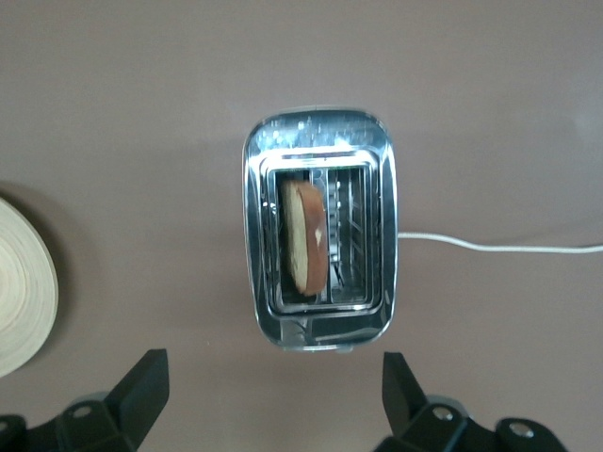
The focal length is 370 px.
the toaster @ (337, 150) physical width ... 15.5 cm
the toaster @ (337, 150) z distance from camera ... 35.5 cm
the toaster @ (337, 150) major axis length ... 24.9 cm
